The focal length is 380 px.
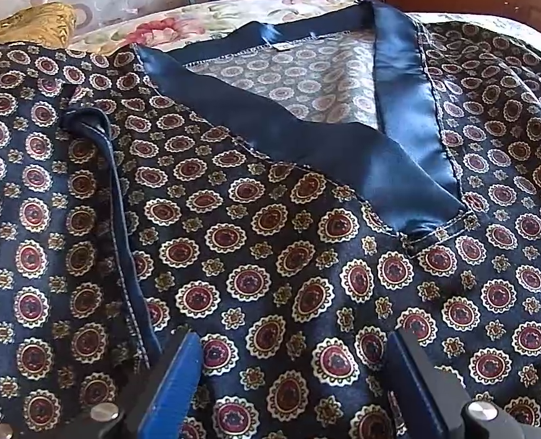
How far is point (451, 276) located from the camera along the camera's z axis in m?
0.131

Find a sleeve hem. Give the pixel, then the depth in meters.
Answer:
(120, 213), 0.152 meters

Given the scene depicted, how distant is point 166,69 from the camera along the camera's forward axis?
247 mm

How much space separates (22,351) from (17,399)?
1.8 centimetres

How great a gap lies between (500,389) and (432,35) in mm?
291

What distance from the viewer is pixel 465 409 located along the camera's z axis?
2.65 inches

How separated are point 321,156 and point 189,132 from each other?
78 millimetres

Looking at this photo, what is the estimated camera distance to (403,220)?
14.5 centimetres

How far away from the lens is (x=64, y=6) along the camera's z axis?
0.250 m

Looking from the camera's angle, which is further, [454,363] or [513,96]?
[513,96]

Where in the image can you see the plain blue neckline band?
(398, 138)

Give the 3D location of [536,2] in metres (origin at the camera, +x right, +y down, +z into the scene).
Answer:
(0.927, -0.799, 0.945)

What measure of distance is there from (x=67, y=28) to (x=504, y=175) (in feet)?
1.030

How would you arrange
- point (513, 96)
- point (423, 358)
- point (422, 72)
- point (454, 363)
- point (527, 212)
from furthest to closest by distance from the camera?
point (422, 72) > point (513, 96) > point (527, 212) > point (454, 363) > point (423, 358)

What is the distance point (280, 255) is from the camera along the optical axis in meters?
0.138

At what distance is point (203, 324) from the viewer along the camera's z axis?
0.125 meters

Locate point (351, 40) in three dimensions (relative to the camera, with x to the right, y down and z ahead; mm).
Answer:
(63, -145, 279)

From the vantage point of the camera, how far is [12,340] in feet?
0.361

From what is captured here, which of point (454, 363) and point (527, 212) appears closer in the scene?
point (454, 363)
